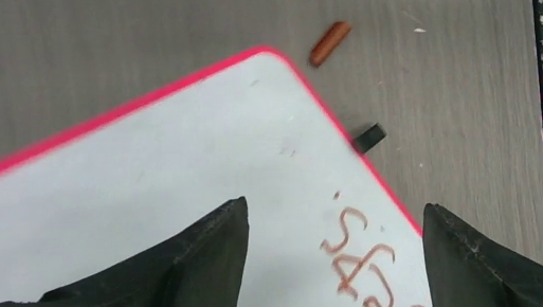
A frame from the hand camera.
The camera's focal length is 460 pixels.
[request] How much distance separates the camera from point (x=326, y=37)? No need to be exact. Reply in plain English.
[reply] In camera coordinates, point (x=326, y=37) has a depth of 0.36 meters.
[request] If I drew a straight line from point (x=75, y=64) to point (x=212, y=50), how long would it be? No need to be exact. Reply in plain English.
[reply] The segment joining point (x=75, y=64) and point (x=212, y=50) has a length of 0.11 meters.
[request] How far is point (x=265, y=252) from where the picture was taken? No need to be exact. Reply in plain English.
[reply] The depth of point (x=265, y=252) is 0.27 meters.
